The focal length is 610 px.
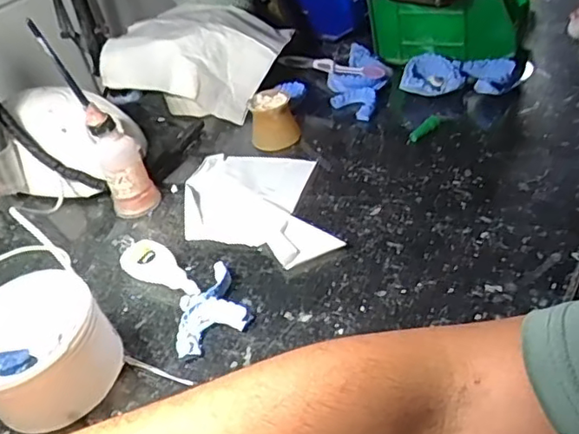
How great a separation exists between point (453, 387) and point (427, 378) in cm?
1.3

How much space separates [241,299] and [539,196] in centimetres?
25.9

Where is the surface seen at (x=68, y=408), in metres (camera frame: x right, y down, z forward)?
(-0.141, 0.122, 0.395)

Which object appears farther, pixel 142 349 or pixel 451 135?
pixel 451 135

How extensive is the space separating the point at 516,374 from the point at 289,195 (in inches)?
12.54

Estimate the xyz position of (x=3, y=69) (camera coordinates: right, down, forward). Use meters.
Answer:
(-0.318, -0.164, 0.693)

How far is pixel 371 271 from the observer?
0.465m

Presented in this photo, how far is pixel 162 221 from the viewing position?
568mm

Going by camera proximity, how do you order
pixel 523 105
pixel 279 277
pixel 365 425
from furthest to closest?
1. pixel 523 105
2. pixel 279 277
3. pixel 365 425

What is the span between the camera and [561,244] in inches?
17.55

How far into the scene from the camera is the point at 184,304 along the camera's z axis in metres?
0.469

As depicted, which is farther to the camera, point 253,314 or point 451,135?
point 451,135

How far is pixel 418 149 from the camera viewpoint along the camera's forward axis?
0.576 metres

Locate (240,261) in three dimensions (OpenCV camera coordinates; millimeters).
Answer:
(-41, 37, 504)

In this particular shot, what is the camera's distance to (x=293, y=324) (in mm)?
440

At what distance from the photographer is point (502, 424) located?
27.5 centimetres

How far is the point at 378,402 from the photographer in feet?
0.956

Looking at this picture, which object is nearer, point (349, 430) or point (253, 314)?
point (349, 430)

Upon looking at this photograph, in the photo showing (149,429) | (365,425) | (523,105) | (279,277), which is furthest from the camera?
(523,105)

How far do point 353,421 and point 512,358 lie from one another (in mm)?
81

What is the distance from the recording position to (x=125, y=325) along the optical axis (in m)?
0.472

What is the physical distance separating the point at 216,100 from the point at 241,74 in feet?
0.137

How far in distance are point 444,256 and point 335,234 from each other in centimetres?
9.3
